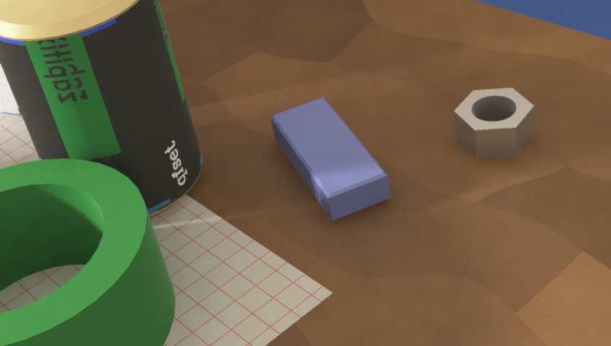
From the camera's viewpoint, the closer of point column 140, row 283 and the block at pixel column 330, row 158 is point column 140, row 283.
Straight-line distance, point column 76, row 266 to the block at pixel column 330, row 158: 13 centimetres.
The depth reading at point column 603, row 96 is 49 centimetres.
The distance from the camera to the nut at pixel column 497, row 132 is 46 centimetres.
